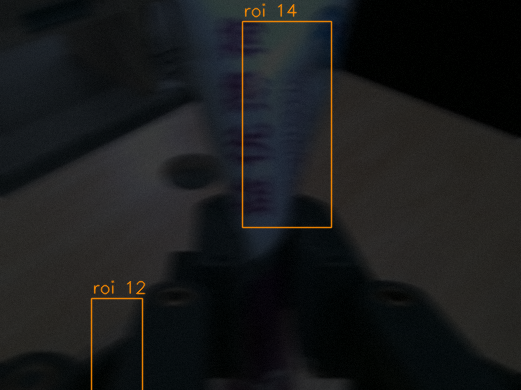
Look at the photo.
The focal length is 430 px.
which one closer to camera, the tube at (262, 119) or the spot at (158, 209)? The tube at (262, 119)
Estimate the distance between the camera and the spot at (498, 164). 15.5 inches
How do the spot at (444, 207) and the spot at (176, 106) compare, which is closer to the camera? The spot at (444, 207)
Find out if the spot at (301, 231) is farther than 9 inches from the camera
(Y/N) N
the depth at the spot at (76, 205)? 12.7 inches
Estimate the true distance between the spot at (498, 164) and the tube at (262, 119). 14.6 inches
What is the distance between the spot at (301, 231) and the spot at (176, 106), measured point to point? 61.9 inches
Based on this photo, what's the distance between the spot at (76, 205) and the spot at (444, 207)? 11.4 inches
